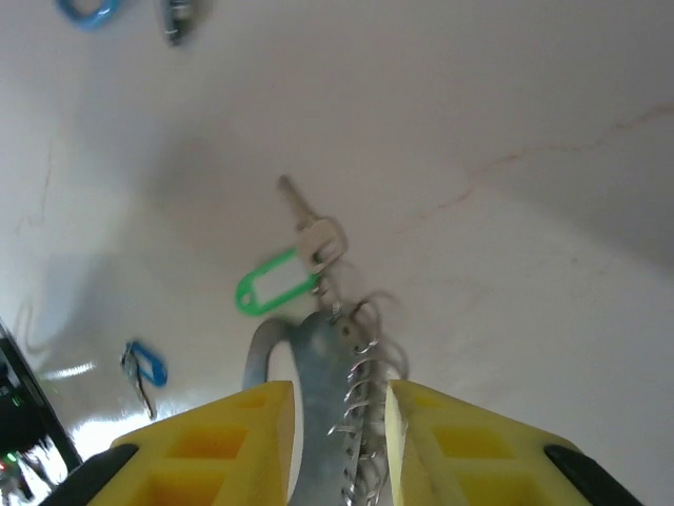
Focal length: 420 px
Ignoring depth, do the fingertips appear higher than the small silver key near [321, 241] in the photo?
no
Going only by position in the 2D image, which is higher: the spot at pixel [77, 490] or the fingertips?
the fingertips
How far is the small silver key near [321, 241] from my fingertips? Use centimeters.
11
